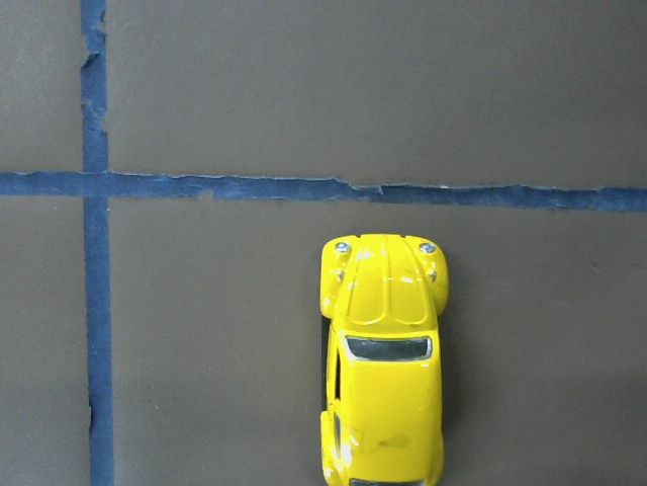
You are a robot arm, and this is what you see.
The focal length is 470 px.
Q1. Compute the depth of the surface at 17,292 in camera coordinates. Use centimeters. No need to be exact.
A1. 19

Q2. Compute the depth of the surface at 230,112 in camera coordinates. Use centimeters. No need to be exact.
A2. 19

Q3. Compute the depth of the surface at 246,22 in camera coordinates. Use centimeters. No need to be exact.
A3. 19

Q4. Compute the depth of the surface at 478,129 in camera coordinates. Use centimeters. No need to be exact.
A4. 19

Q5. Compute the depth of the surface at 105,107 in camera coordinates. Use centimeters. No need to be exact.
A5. 19

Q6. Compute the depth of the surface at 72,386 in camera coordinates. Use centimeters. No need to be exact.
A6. 20

